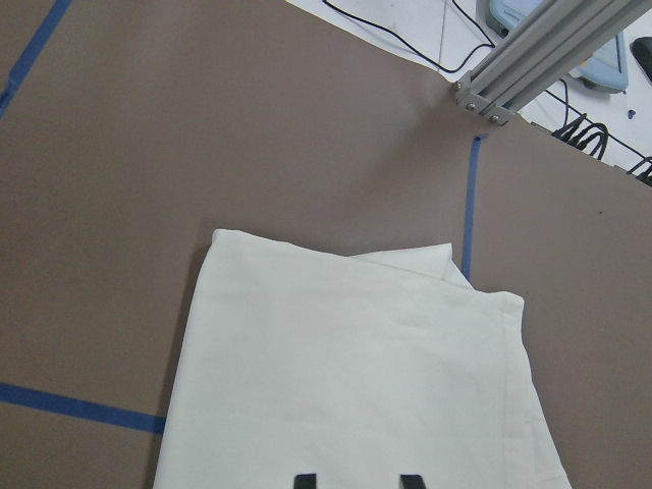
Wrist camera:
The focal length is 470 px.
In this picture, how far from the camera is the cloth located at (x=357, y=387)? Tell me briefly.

It's roughly 36.3 cm from the lens.

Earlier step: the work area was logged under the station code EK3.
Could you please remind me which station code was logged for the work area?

EK3

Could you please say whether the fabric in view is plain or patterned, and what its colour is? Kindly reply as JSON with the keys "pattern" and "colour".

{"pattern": "plain", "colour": "white"}

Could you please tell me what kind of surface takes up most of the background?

A flat brown surface

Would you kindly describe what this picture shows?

A white cloth lies on a brown surface marked with strips of blue tape, with a metal beam and some dark cables near the top right and two dark gripper tips at the bottom edge.

